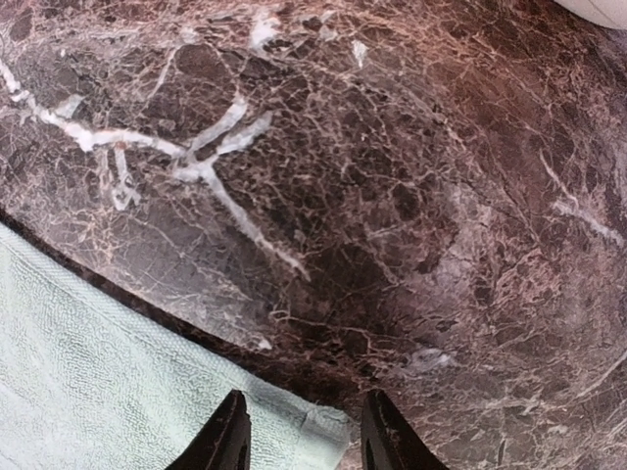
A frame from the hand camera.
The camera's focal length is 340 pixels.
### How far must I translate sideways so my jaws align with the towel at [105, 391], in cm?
8.0 cm to the left

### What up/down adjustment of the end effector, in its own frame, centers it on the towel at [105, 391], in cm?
1.5 cm down

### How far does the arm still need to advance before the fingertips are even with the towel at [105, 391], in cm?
around 0.8 cm

